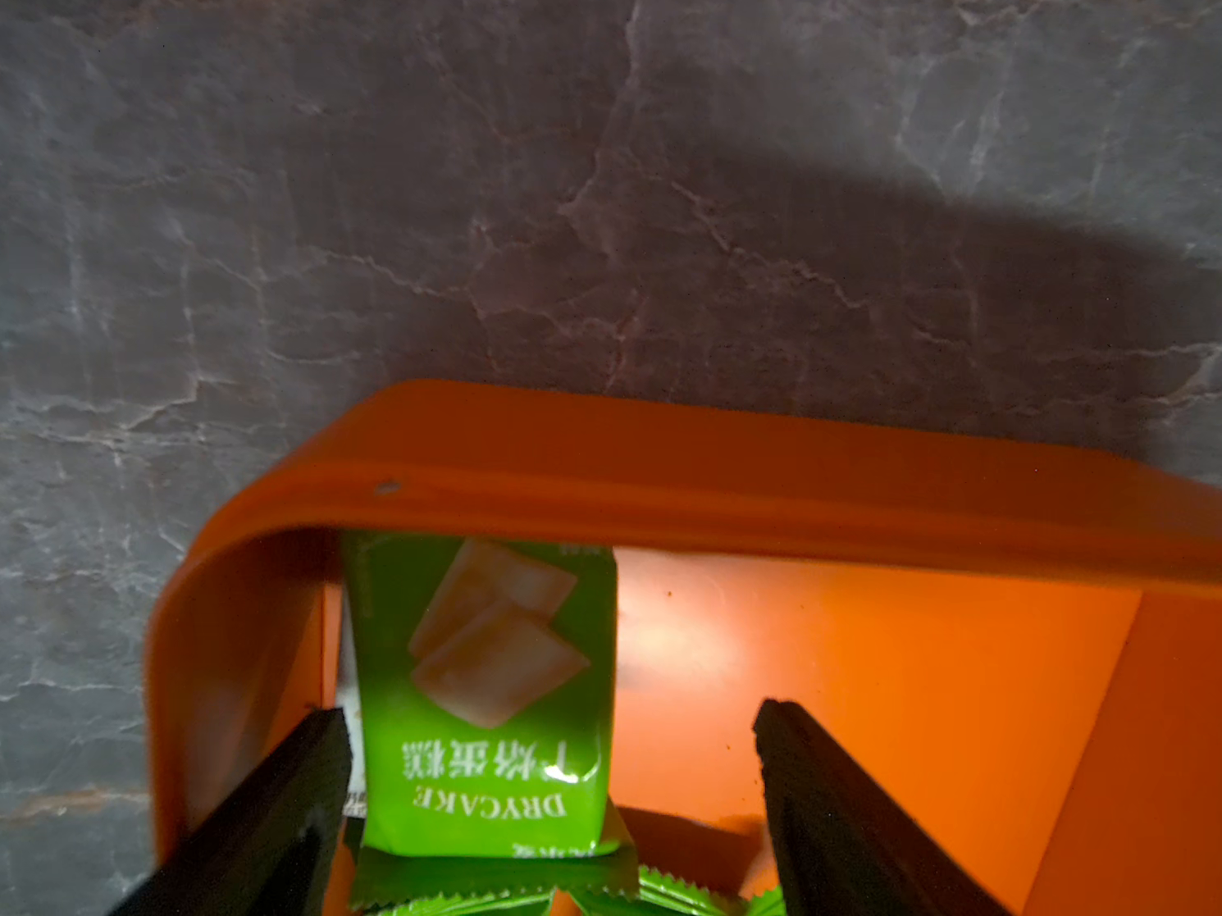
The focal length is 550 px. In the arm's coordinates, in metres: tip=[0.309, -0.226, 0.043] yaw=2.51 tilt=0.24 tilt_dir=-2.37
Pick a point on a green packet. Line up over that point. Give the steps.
Green packet: at (481, 620)
Going straight down, the gripper lands at: (555, 729)
Error right in the image ≈ -0.012 m
Error up in the image ≈ 0.020 m
Image right, in the arm's axes = (cos(yaw), sin(yaw)) = (cos(2.51), sin(2.51)) = (-0.807, 0.590)
Image up, in the arm's axes = (-sin(yaw), cos(yaw)) = (-0.590, -0.807)
Move = error right × image right + error up × image up = -0.012 × (-0.807, 0.590) + 0.020 × (-0.590, -0.807) = (-0.002, -0.023) m
Target = tip + move = (0.309, -0.226) + (-0.002, -0.023) = (0.307, -0.249) m
Length of the move = √((-0.002)² + (-0.023)²) = 0.023 m
Lined up before moving (within 0.02 m)? 0.023 ≥ 0.02, so no
